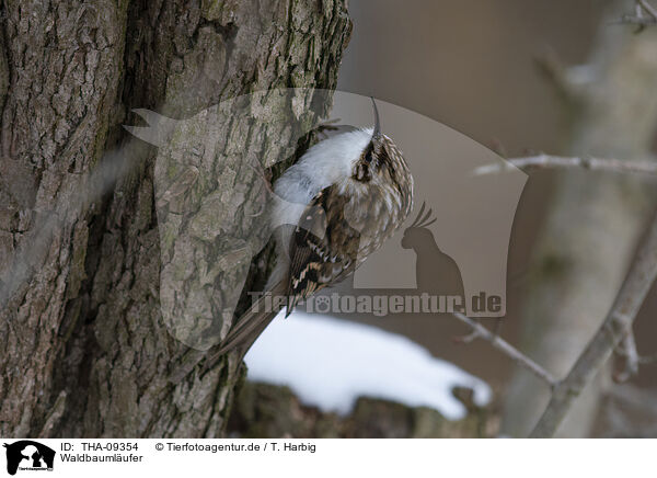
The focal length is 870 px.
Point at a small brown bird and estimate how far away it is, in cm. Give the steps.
Location: (330, 219)
Endpoints: (222, 353), (389, 138)
Size in the image = √((389 − 222)² + (353 − 138)²) = 272 px
Physical size ≈ 10.0 cm
Distance from the camera = focal length × physical size / size in the image = 870 × 10.0 / 272 = 32.0 cm
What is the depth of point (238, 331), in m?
0.319
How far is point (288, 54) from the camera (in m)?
0.284
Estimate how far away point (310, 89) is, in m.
0.294
